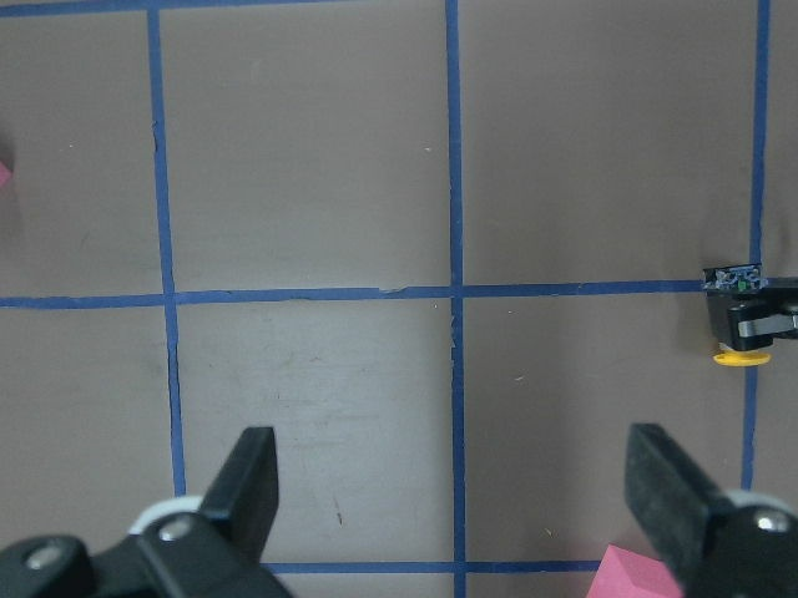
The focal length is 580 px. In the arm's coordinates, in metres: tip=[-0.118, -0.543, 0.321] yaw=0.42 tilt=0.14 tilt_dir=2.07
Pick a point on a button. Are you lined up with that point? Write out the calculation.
Button: pixel (742, 359)
Where the gripper would land: (436, 315)
Error right in the image: about 0.237 m
Error up in the image: about -0.035 m
Image right, in the arm's axes = (cos(yaw), sin(yaw)) = (cos(0.42), sin(0.42)) = (0.913, 0.408)
Image up, in the arm's axes = (-sin(yaw), cos(yaw)) = (-0.408, 0.913)
Move = error right * image right + error up * image up = 0.237 * (0.913, 0.408) + (-0.035) * (-0.408, 0.913) = (0.231, 0.065) m
Goal = tip + move = (-0.118, -0.543) + (0.231, 0.065) = (0.113, -0.478) m
Distance to move = sqrt(0.231^2 + 0.065^2) = 0.240 m
Lined up (within 0.02 m)? 0.240 >= 0.02, so no
